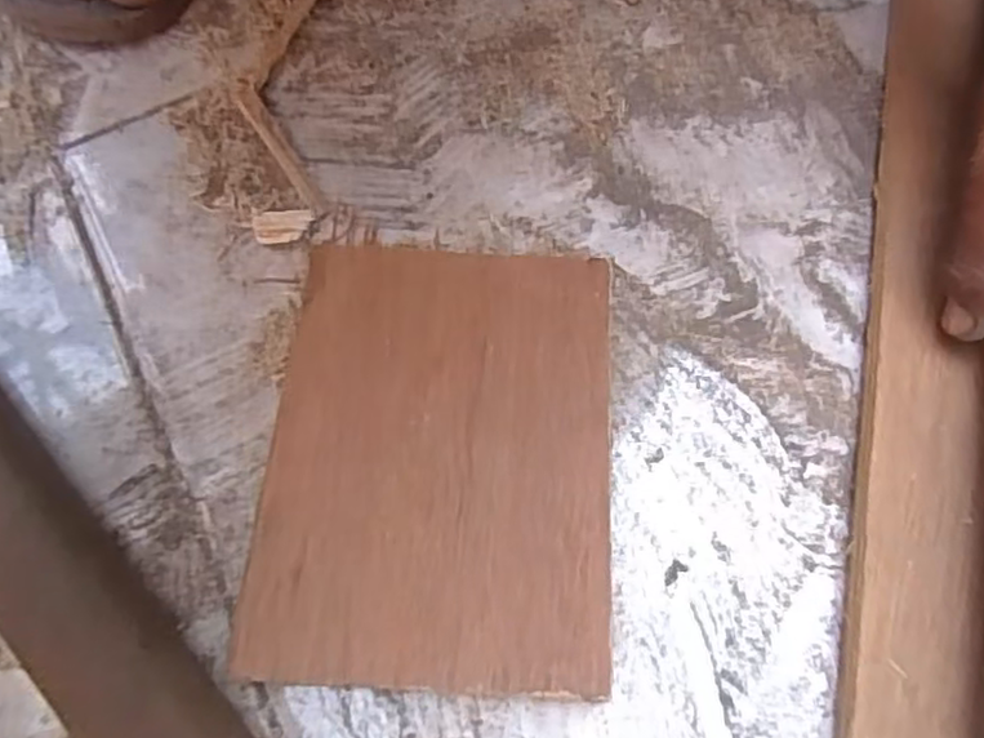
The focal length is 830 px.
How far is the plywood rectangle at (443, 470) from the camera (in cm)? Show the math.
Edges: (411, 246), (411, 691)
Physical span ≈ 16.0 cm
Span in the image = 691 - 246 = 445 px
Depth = focal length * physical span / span in the image = 830 * 16.0 / 445 = 29.8 cm
